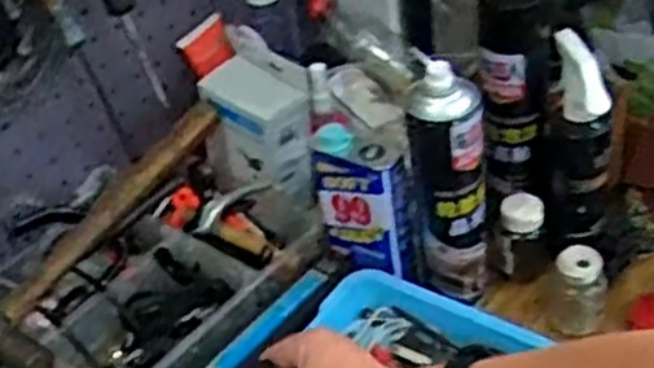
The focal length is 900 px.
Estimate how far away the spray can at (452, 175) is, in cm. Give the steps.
Edges: (441, 59), (455, 297)
True size ≈ 21.3 cm
Size in pixels = √((455 − 441)² + (297 − 59)²) = 238 px
Depth = focal length × true size / size in pixels = 900 × 21.3 / 238 = 80.5 cm
